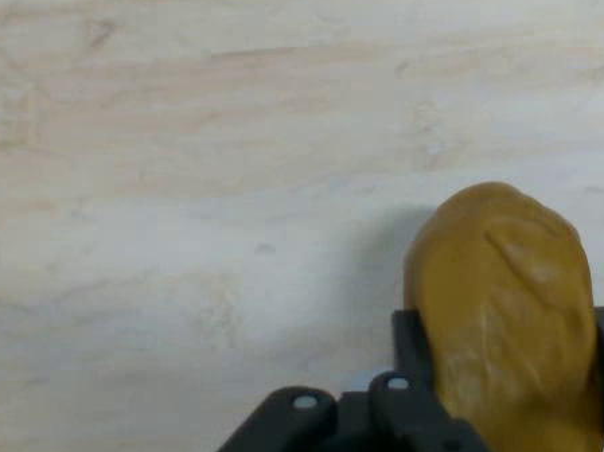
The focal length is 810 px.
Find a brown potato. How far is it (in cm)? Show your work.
Position in the image: (510, 323)
Opposite edges: (427, 338), (594, 325)
Size in the image = √((594 - 427)² + (338 - 325)²) = 168 px
Physical size ≈ 3.8 cm
Distance from the camera = focal length × physical size / size in the image = 810 × 3.8 / 168 = 18.3 cm
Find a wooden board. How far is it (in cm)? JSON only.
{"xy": [211, 182], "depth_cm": 26.0}
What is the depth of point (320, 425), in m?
0.14
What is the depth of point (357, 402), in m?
0.16
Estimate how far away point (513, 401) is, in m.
0.18
